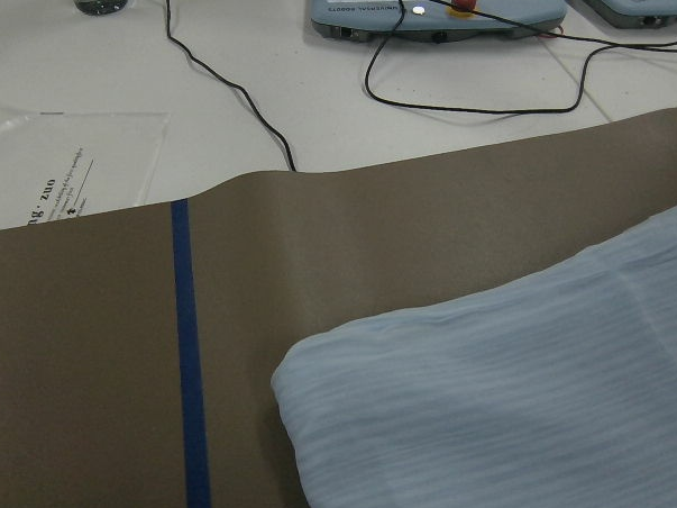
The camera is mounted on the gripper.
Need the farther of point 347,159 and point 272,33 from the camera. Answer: point 272,33
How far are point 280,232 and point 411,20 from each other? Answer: roughly 0.398 m
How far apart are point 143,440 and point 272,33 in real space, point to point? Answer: roughly 0.537 m
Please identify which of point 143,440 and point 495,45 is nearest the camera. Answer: point 143,440
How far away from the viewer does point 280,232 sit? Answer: roughly 0.306 m
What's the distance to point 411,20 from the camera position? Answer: roughly 0.591 m
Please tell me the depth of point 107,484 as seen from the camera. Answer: roughly 0.223 m
